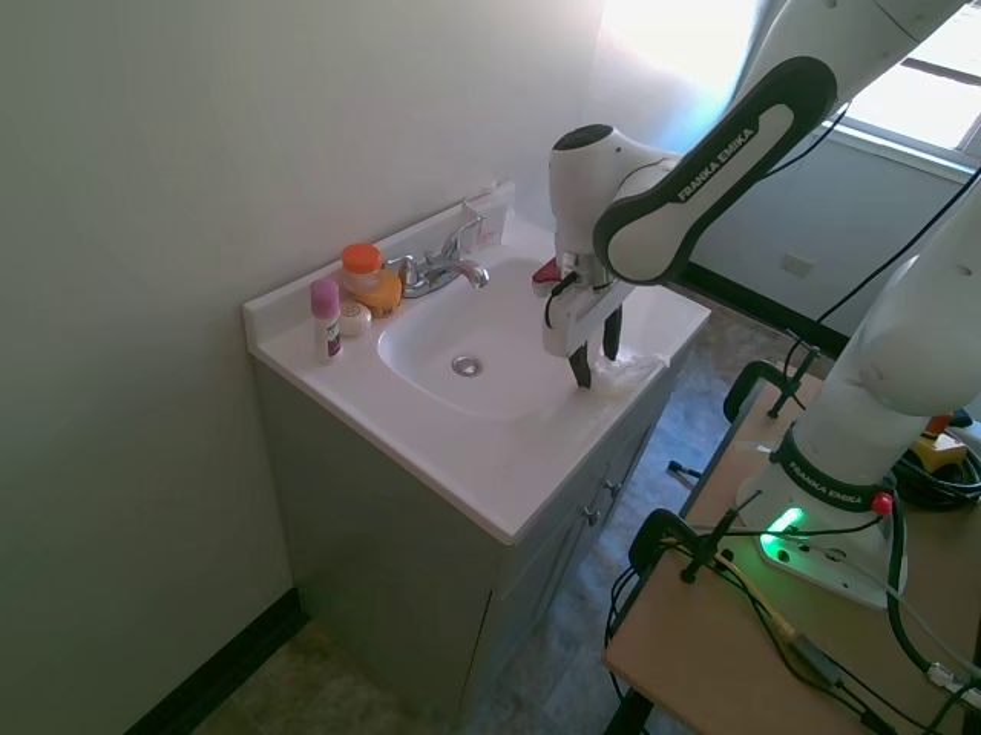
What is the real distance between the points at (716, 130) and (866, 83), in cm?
12.5
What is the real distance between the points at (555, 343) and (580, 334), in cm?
3.9
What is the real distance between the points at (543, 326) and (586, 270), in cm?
8.8
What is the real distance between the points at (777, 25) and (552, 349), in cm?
40.8
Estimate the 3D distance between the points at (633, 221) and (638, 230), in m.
0.010
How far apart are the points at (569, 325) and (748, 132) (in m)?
0.301
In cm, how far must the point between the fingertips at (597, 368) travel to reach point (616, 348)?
4.3
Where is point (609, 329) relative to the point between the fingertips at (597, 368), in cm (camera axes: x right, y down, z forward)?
1.6, -5.6, -0.9
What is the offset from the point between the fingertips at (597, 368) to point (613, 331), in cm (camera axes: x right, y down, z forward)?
2.2, -5.4, -1.3
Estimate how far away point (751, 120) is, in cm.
52.0
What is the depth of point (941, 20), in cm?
48.3
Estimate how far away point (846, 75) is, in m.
0.501
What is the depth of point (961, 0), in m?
0.470
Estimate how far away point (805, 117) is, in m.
0.509
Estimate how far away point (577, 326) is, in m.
0.771
